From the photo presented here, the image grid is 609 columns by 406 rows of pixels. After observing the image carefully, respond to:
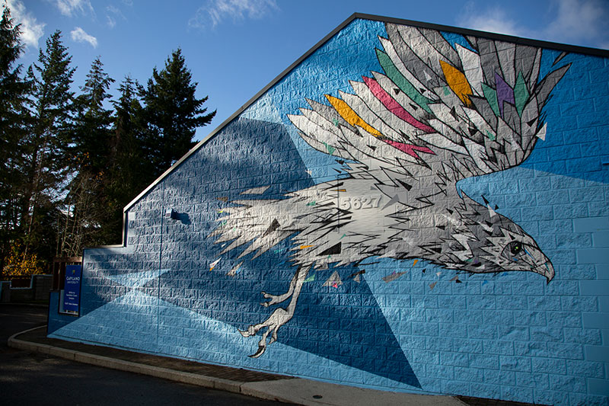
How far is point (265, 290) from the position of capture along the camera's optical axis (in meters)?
7.50

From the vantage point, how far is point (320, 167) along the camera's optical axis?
723 centimetres

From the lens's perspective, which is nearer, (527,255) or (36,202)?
(527,255)

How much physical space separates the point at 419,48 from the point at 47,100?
3428 centimetres

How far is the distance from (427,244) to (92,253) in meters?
9.23

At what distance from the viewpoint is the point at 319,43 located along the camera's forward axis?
25.0 ft

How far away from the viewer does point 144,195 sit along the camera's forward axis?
981 cm

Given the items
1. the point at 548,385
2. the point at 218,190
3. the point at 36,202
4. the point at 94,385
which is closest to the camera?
the point at 548,385

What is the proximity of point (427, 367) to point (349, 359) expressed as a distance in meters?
1.30

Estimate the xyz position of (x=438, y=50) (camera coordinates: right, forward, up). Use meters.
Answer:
(2.32, 6.37, 2.63)

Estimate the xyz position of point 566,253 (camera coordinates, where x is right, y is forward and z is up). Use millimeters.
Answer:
(3754, 5285, -719)

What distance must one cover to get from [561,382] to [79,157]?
111ft

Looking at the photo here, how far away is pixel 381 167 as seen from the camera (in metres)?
6.66

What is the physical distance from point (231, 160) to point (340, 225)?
3.16 metres

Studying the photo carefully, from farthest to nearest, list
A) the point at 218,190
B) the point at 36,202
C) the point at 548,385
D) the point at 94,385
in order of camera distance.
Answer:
1. the point at 36,202
2. the point at 218,190
3. the point at 94,385
4. the point at 548,385

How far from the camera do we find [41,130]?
27.3 meters

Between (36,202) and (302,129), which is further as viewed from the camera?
(36,202)

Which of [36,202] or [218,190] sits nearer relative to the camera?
[218,190]

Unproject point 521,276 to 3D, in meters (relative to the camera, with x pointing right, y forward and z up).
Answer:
(3.24, 5.50, -1.10)

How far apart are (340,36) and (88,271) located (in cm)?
921

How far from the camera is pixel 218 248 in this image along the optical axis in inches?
326

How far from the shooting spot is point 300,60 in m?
7.79

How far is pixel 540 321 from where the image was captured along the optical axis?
5301 mm
